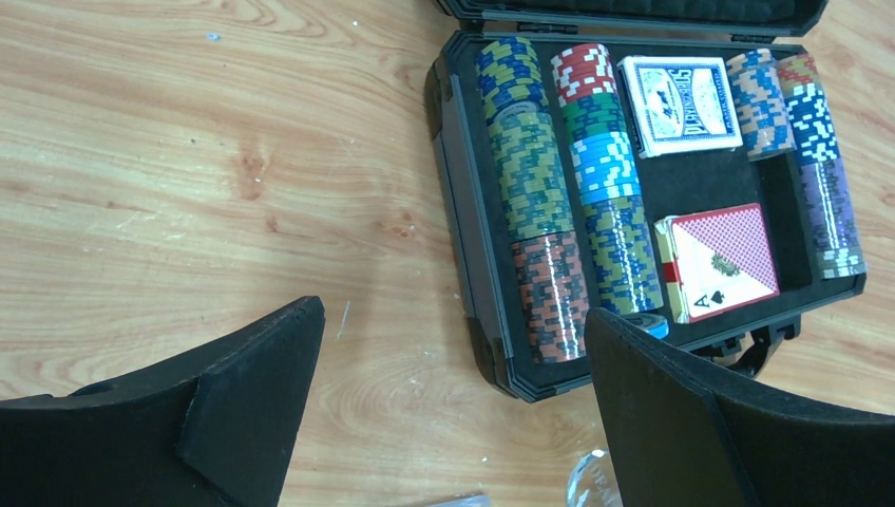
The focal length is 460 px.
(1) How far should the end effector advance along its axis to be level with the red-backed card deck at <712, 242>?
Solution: To be level with the red-backed card deck at <712, 242>, the gripper must still advance 11.5 cm.
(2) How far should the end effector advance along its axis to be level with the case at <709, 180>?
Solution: To be level with the case at <709, 180>, the gripper must still advance 16.1 cm.
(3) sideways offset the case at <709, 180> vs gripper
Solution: The side offset from the fingertips to the case at <709, 180> works out to 17.2 cm right.
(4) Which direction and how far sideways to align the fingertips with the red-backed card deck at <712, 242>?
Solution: The TCP must translate sideways to align with the red-backed card deck at <712, 242>, by 16.3 cm right.
